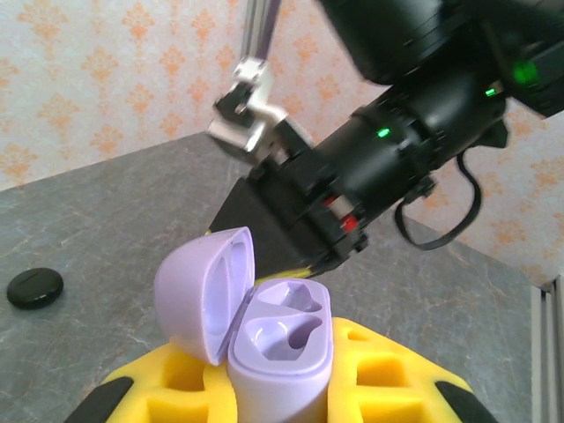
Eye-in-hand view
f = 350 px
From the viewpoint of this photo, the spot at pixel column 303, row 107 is 77.1 cm away.
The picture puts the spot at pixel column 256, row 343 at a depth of 7.0 cm.
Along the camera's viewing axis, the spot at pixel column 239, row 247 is 9.0 cm out.
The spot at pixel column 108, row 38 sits 52.6 cm from the camera.
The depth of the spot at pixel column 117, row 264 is 42.3 cm.
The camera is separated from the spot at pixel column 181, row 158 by 67.3 cm.
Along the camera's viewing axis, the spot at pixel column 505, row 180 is 60.0 cm out.
